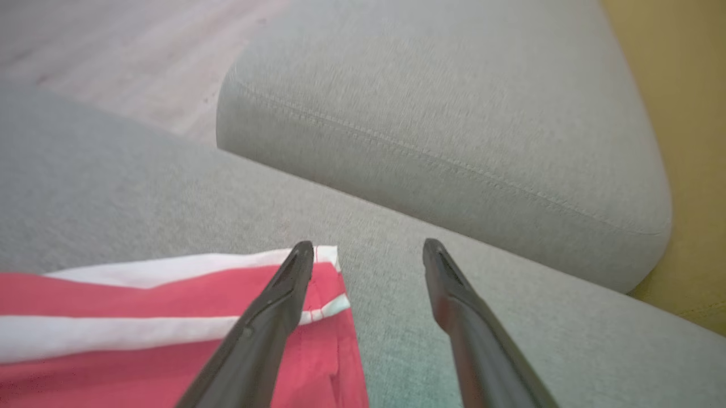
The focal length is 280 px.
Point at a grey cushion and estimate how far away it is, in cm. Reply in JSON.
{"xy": [452, 108], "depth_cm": 28.8}
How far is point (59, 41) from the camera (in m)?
0.823
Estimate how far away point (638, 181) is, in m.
0.290
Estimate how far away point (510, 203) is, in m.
0.282
